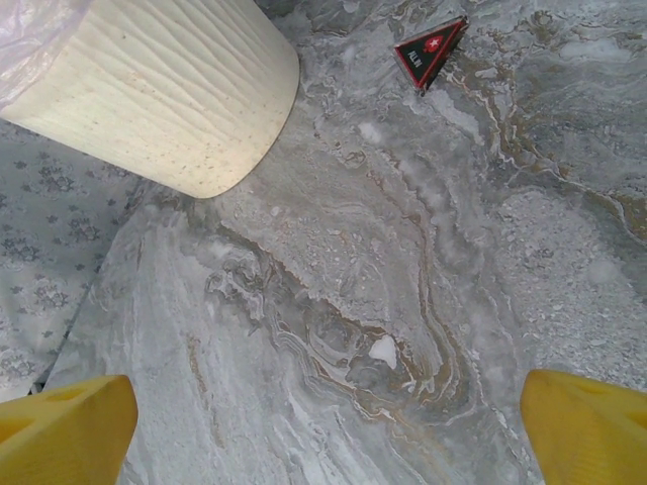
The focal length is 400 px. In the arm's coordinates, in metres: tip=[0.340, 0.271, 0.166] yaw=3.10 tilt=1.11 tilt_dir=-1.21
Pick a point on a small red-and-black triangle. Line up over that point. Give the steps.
Small red-and-black triangle: pixel (423, 53)
Where the gripper would land: (515, 429)
Error right in the picture ≈ 0.002 m
Error up in the picture ≈ 0.269 m
Picture right, in the arm's axes = (cos(yaw), sin(yaw)) = (cos(3.10), sin(3.10)) = (-0.999, 0.042)
Picture up, in the arm's axes = (-sin(yaw), cos(yaw)) = (-0.042, -0.999)
Move = error right × picture right + error up × picture up = 0.002 × (-0.999, 0.042) + 0.269 × (-0.042, -0.999) = (-0.013, -0.269) m
New position = tip + move = (0.340, 0.271) + (-0.013, -0.269) = (0.327, 0.002) m
Length of the move = √((-0.013)² + (-0.269)²) = 0.269 m
Lined up already (within 0.02 m)? 0.269 ≥ 0.02, so no
